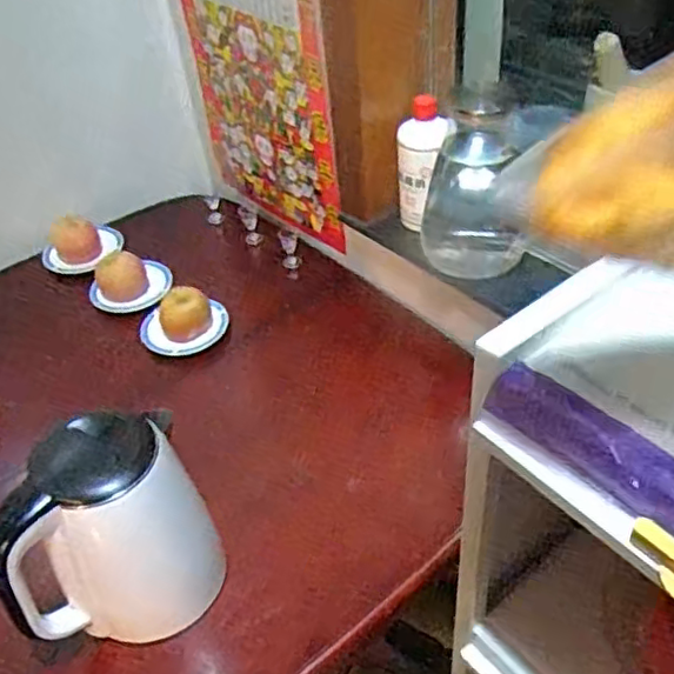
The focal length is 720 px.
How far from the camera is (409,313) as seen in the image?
1.178 m

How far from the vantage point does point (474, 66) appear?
3.572 ft

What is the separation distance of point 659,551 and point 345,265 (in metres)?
0.913

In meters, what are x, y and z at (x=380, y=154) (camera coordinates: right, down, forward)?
(0.064, -0.264, 1.068)

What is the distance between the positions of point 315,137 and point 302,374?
36.4cm

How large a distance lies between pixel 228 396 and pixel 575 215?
0.885 meters

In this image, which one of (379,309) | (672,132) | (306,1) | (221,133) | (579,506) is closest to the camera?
(672,132)

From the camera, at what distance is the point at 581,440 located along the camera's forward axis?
0.409m

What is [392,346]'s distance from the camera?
1.158 metres

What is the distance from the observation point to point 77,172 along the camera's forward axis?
4.674ft

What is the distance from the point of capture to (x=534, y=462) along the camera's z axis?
42.9cm

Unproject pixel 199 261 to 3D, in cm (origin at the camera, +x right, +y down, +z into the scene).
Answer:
(-24.3, -13.2, 131.0)

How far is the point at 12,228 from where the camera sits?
1.344 meters

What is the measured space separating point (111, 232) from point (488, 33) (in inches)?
28.57

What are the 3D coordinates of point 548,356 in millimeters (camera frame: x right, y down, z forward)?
(133, 13, 448)

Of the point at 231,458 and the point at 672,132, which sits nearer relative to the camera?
the point at 672,132

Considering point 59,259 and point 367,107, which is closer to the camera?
point 367,107

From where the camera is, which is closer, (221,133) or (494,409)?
(494,409)

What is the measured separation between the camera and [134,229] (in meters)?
1.357

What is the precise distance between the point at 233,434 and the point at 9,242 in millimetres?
600

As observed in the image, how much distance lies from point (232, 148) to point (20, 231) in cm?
41.2

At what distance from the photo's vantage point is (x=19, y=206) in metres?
1.344

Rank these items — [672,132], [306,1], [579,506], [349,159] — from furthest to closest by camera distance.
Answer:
[349,159], [306,1], [579,506], [672,132]
